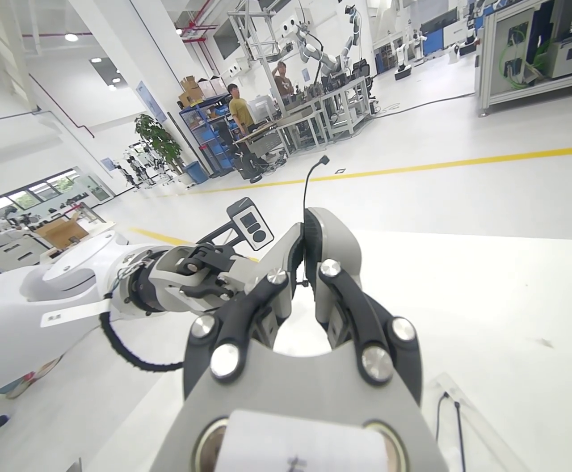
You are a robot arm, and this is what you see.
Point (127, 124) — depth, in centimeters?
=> 568.2 centimeters.
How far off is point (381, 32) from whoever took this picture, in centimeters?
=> 495.8 centimeters.
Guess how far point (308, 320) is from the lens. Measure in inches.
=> 14.1 inches.
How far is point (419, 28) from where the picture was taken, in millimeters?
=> 4807 millimeters.
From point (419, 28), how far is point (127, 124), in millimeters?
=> 8090 millimeters.
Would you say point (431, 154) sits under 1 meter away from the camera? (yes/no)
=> No.
